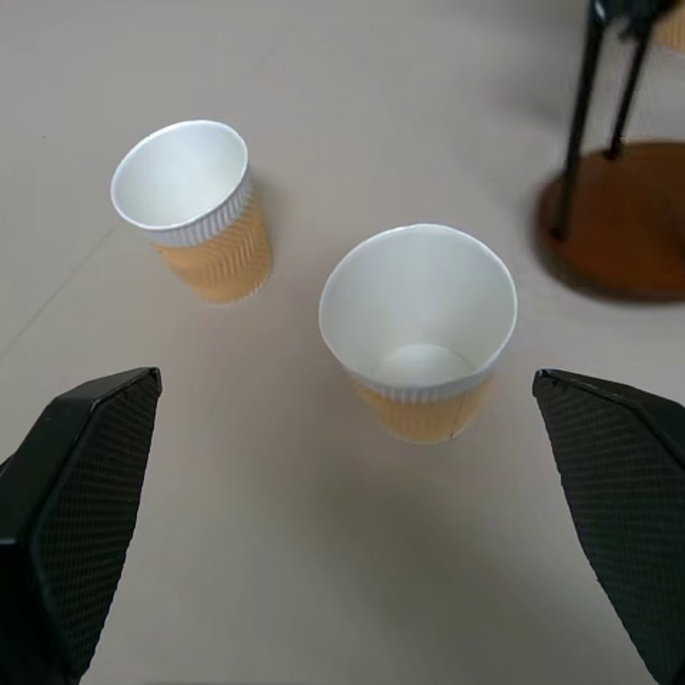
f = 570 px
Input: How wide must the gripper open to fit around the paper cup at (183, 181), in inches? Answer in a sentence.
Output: The span of the paper cup at (183, 181) from edge to edge is 2.3 inches.
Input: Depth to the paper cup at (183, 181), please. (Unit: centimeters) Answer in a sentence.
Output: In this image, the depth of the paper cup at (183, 181) is roughly 31.0 centimeters.
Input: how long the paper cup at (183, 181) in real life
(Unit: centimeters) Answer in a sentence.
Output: The longest side of the paper cup at (183, 181) is approximately 9.8 centimeters.
